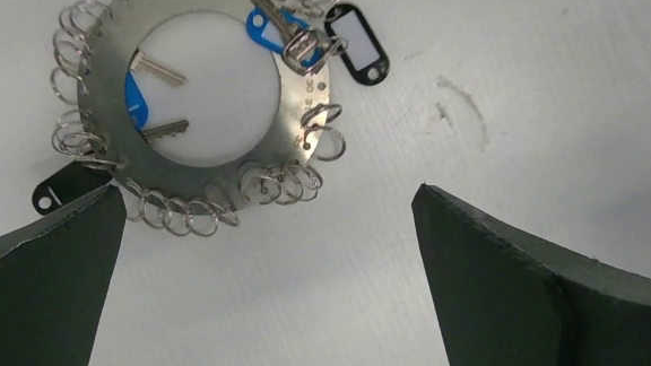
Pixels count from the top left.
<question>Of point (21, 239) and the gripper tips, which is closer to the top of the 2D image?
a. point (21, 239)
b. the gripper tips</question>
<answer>b</answer>
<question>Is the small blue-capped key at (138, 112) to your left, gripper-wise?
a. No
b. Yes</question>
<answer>b</answer>
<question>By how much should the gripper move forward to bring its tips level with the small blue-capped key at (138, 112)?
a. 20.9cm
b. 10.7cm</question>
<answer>b</answer>
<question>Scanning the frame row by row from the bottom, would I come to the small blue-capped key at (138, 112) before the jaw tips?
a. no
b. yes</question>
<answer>a</answer>
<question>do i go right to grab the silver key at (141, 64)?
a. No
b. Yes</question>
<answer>a</answer>
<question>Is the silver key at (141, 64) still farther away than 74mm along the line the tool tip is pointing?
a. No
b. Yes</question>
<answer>b</answer>
